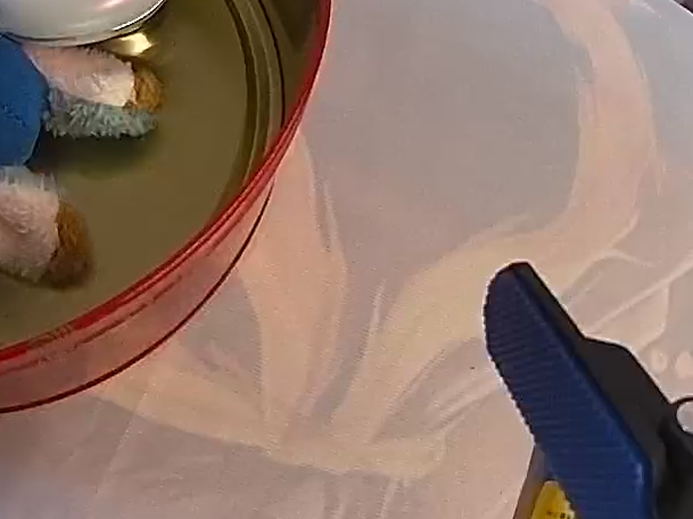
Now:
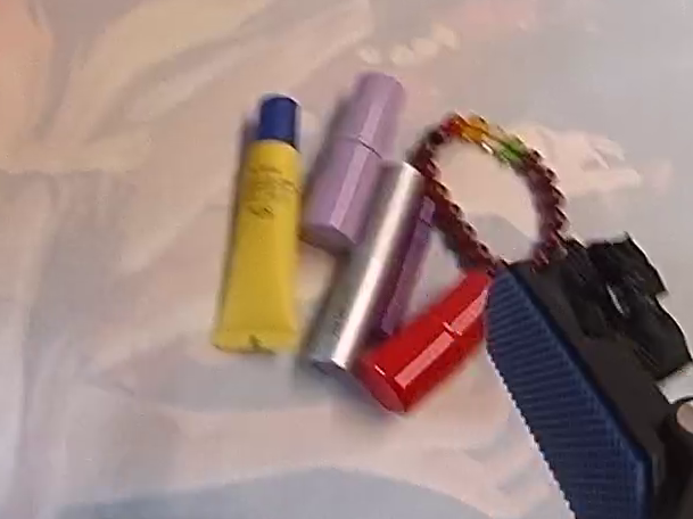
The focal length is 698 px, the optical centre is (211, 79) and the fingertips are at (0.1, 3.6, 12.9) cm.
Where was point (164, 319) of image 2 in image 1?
out of view
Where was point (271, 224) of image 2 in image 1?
out of view
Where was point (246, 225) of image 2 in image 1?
out of view
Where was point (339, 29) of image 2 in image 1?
[640, 322]
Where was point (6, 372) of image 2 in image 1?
out of view
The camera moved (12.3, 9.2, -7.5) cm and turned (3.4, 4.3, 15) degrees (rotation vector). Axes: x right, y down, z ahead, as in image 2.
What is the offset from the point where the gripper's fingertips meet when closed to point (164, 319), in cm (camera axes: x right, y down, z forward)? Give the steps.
In image 1: out of view, so can't triangulate
Depth by eye ≈ 24.0 cm
Right of the camera ≈ -1.7 cm
Down from the camera ≈ 8.6 cm
Offset = (right, down, depth) − fingertips = (-1.7, 8.6, 24.0) − (0.1, 3.6, 12.9) = (-1.8, 5.0, 11.1) cm
Is that point where the fingertips would close? no
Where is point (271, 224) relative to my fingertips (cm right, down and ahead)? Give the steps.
In image 1: out of view, so can't triangulate
Depth by eye ≈ 24.8 cm
Right of the camera ≈ 2.2 cm
Down from the camera ≈ 5.3 cm
Offset = (right, down, depth) − fingertips = (2.2, 5.3, 24.8) − (0.1, 3.6, 12.9) = (2.1, 1.7, 11.9) cm
Is that point where the fingertips would close? no
